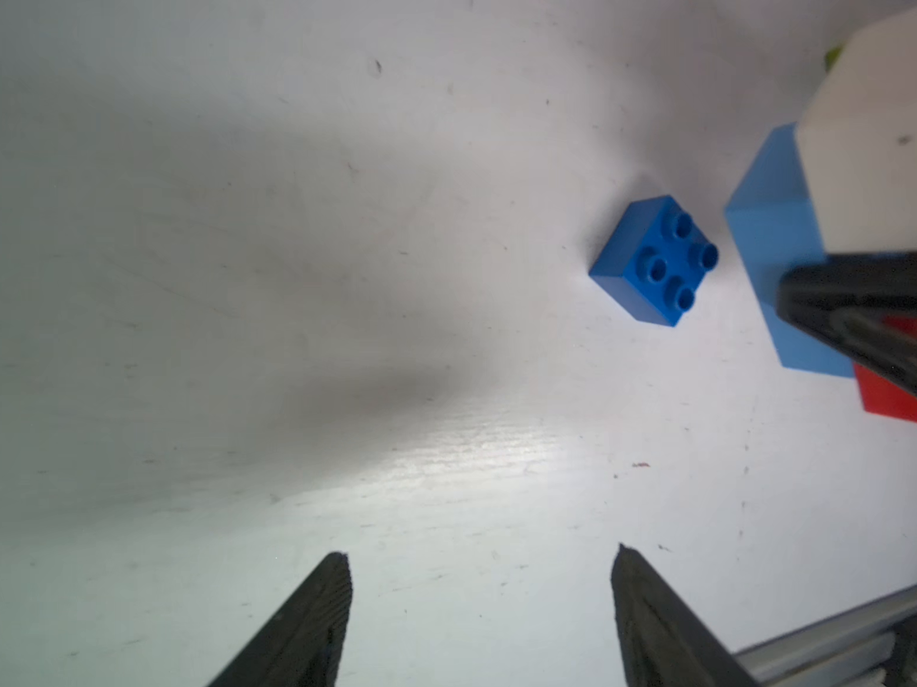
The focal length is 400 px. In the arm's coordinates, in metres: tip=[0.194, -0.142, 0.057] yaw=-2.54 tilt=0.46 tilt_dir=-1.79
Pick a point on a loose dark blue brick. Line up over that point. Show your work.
Loose dark blue brick: at (654, 264)
Spot straight below the gripper: (439, 477)
Offset right in the picture ≈ 0.070 m
Offset up in the picture ≈ 0.070 m
Picture right, in the arm's axes = (cos(yaw), sin(yaw)) = (cos(-2.54), sin(-2.54)) = (-0.824, -0.566)
Picture up, in the arm's axes = (-sin(yaw), cos(yaw)) = (0.566, -0.824)
Move = offset right * picture right + offset up * picture up = 0.070 * (-0.824, -0.566) + 0.070 * (0.566, -0.824) = (-0.018, -0.097) m
New position = tip + move = (0.194, -0.142) + (-0.018, -0.097) = (0.176, -0.239) m
Length of the move = sqrt((-0.018)^2 + (-0.097)^2) = 0.099 m
Lined up to begin with (within 0.02 m)? 0.099 >= 0.02, so no
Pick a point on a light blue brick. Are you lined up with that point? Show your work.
Light blue brick: at (782, 243)
Spot straight below the gripper: (439, 477)
Offset right in the picture ≈ 0.078 m
Offset up in the picture ≈ 0.074 m
Picture right, in the arm's axes = (cos(yaw), sin(yaw)) = (cos(-2.54), sin(-2.54)) = (-0.824, -0.566)
Picture up, in the arm's axes = (-sin(yaw), cos(yaw)) = (0.566, -0.824)
Move = offset right * picture right + offset up * picture up = 0.078 * (-0.824, -0.566) + 0.074 * (0.566, -0.824) = (-0.022, -0.105) m
New position = tip + move = (0.194, -0.142) + (-0.022, -0.105) = (0.172, -0.247) m
Length of the move = sqrt((-0.022)^2 + (-0.105)^2) = 0.107 m
Lined up (within 0.02 m)? 0.107 >= 0.02, so no
